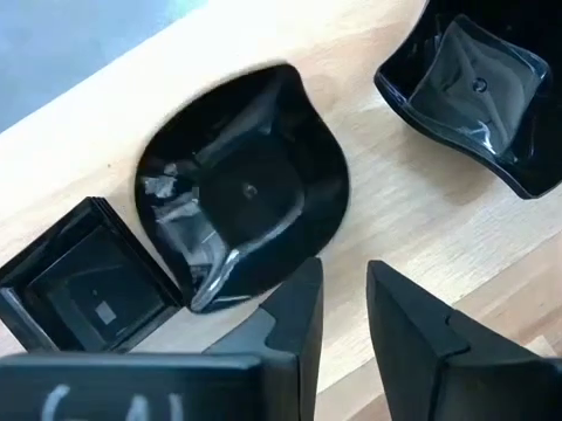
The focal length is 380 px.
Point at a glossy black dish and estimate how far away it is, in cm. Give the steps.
Location: (241, 185)
Opposite edges: (150, 237), (333, 138)
Span in the image = √((333 - 150)² + (237 - 138)²) = 208 px
Real span ≈ 9.1 cm
Distance = focal length × real span / span in the image = 380 × 9.1 / 208 = 16.6 cm
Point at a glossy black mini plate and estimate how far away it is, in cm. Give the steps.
Location: (83, 294)
Opposite edges: (22, 343), (141, 246)
Span in the image = √((141 - 22)² + (343 - 246)²) = 154 px
Real span ≈ 6.4 cm
Distance = focal length × real span / span in the image = 380 × 6.4 / 154 = 15.8 cm
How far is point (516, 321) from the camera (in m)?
0.34
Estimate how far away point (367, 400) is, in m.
0.34
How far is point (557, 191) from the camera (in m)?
0.19
